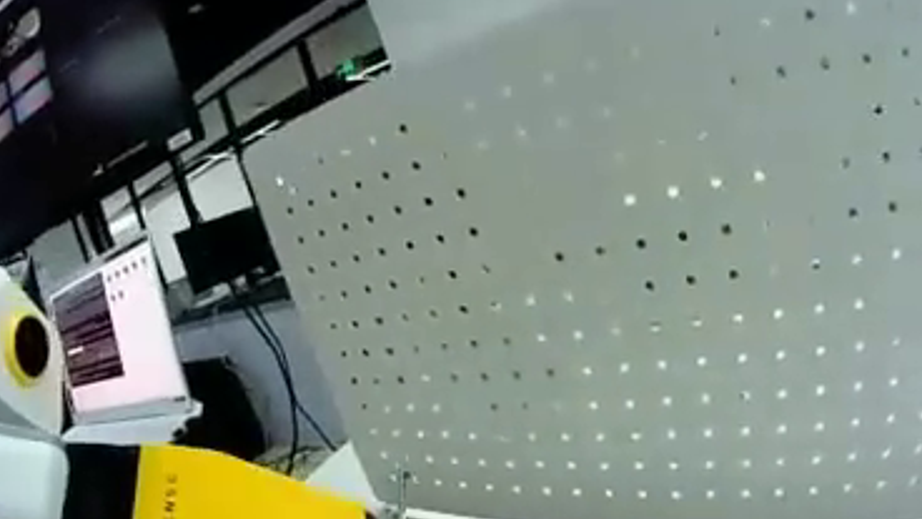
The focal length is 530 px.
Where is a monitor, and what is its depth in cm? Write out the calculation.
Position in the image: (224, 249)
Edge pixels: (215, 218), (235, 280)
Size in pixels = sqrt((235 - 215)**2 + (280 - 218)**2) = 65 px
Real size ~ 36.4 cm
Depth = focal length * real size / size in pixels = 530 * 36.4 / 65 = 296.8 cm
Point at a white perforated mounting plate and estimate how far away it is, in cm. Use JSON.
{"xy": [770, 239], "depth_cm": 22.9}
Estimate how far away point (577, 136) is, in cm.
27.1
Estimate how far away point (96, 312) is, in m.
0.713
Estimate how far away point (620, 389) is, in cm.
31.7
